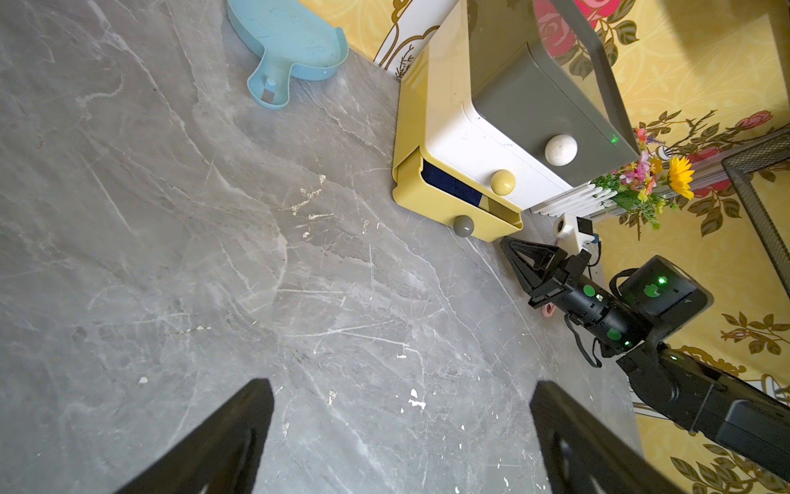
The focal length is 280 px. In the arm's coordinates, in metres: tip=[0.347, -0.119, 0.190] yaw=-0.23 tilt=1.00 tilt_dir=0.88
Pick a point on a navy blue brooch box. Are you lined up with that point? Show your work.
Navy blue brooch box: pixel (453, 185)
Going straight down, the gripper lands at: (275, 374)
Error right in the picture ≈ 0.170 m
Error up in the picture ≈ 0.204 m
Picture right, in the arm's axes = (cos(yaw), sin(yaw)) = (cos(-0.23), sin(-0.23)) = (0.974, -0.228)
Picture up, in the arm's axes = (-sin(yaw), cos(yaw)) = (0.228, 0.974)
Move = error right * picture right + error up * picture up = 0.170 * (0.974, -0.228) + 0.204 * (0.228, 0.974) = (0.212, 0.160) m
Goal = tip + move = (0.347, -0.119) + (0.212, 0.160) = (0.559, 0.041) m
Distance to move = sqrt(0.212^2 + 0.160^2) = 0.266 m
Lined up (within 0.02 m)? 0.266 >= 0.02, so no
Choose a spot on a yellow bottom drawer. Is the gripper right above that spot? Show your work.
Yellow bottom drawer: pixel (469, 214)
Going straight down, the gripper lands at: (275, 374)
Error right in the picture ≈ 0.207 m
Error up in the picture ≈ 0.181 m
Picture right, in the arm's axes = (cos(yaw), sin(yaw)) = (cos(-0.23), sin(-0.23)) = (0.974, -0.228)
Picture up, in the arm's axes = (-sin(yaw), cos(yaw)) = (0.228, 0.974)
Move = error right * picture right + error up * picture up = 0.207 * (0.974, -0.228) + 0.181 * (0.228, 0.974) = (0.243, 0.129) m
Goal = tip + move = (0.347, -0.119) + (0.243, 0.129) = (0.590, 0.010) m
Distance to move = sqrt(0.243^2 + 0.129^2) = 0.275 m
Lined up (within 0.02 m)? 0.275 >= 0.02, so no
